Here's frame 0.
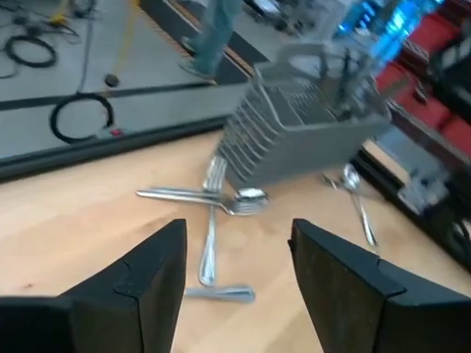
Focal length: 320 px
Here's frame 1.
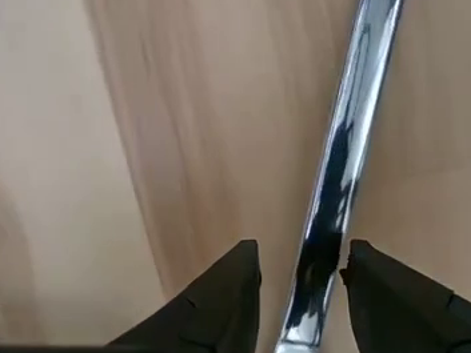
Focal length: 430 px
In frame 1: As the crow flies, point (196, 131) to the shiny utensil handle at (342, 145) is 1.6 inches.
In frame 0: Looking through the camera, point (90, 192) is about 14.7 inches away.
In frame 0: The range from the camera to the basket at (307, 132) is 17.3 inches.
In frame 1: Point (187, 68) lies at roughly 4.6 inches from the camera.
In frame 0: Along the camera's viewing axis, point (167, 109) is 84.1 inches out.
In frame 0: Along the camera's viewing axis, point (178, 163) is 18.7 inches out.
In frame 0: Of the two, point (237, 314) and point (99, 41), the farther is point (99, 41).
